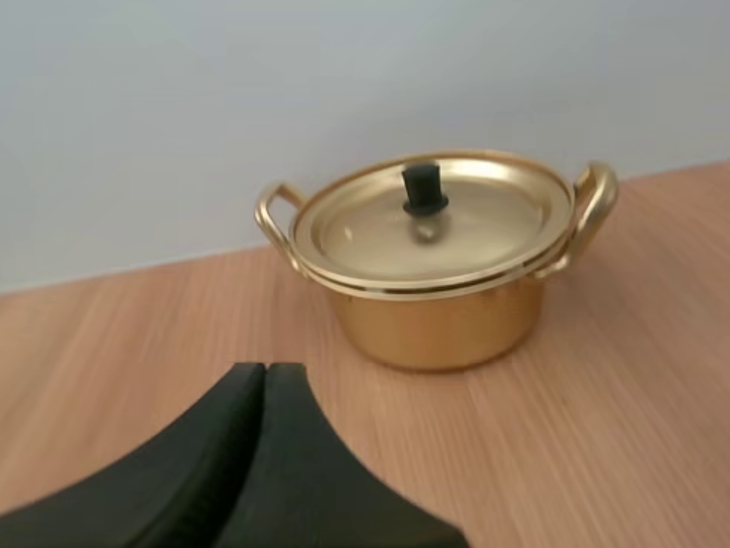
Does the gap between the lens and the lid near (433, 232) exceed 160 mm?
yes
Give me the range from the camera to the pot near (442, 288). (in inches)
11.4 in
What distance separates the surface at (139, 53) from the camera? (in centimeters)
41.2 cm
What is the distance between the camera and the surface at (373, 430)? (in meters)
0.310 m
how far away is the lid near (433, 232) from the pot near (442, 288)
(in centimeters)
5.1 cm
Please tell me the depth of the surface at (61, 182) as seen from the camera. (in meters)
0.456 m
